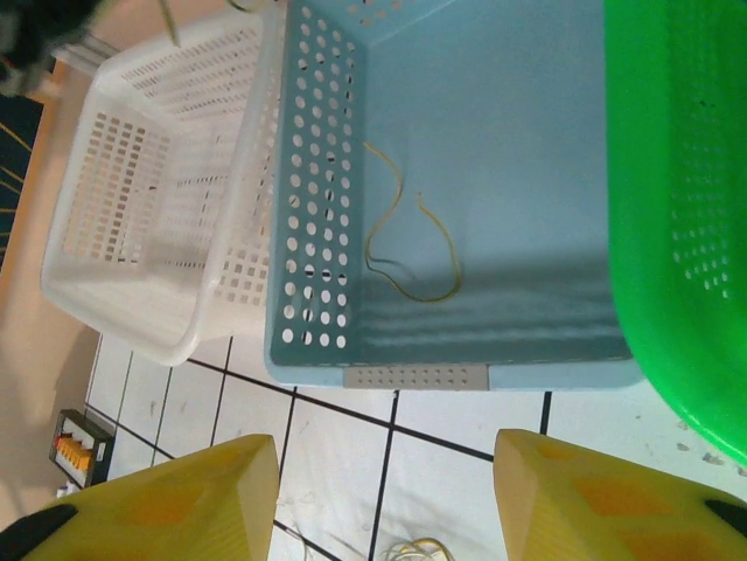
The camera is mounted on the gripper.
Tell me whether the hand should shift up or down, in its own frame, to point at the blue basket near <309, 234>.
down

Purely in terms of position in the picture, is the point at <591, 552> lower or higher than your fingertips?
lower

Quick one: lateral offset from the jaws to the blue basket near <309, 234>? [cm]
left: 4.5 cm

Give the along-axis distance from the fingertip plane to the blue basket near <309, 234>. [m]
approx. 0.224 m

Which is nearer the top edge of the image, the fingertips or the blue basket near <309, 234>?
the blue basket near <309, 234>

